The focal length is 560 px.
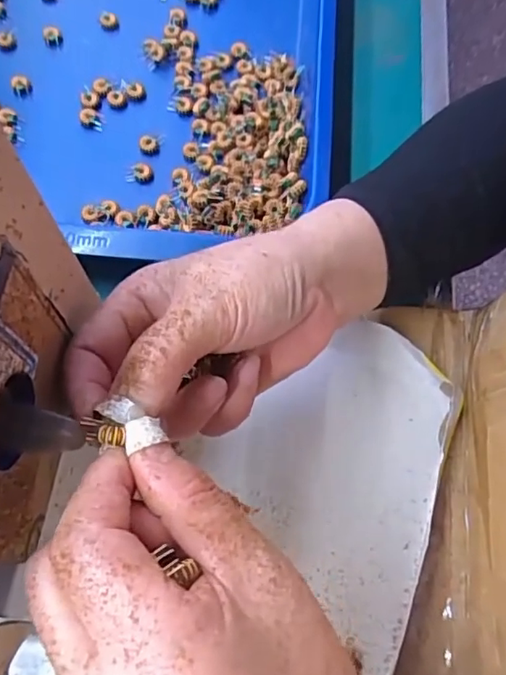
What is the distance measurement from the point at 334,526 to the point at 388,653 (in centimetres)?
6.7

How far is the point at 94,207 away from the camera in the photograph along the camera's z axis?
1.231 ft

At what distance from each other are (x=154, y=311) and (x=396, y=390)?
161 mm

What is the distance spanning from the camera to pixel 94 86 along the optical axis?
0.409 metres

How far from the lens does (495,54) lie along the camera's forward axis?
54.63 inches

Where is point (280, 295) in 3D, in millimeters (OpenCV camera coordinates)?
(11, -16, 231)

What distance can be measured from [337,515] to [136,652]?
0.183 meters

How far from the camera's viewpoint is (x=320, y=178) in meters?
0.346

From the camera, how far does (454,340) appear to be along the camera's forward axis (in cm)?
34.3

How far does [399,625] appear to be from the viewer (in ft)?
0.928

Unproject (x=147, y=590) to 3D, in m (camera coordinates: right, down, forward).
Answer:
(-0.027, 0.066, 0.141)

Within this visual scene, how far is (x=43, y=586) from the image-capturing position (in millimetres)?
152

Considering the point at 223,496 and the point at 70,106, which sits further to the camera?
the point at 70,106

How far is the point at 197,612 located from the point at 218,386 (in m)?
0.100

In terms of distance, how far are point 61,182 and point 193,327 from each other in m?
0.237

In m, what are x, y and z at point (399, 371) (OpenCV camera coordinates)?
(0.086, 0.021, 0.328)

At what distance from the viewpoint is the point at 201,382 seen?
8.95 inches

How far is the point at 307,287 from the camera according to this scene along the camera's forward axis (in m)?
0.242

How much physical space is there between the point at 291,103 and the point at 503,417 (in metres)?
0.255
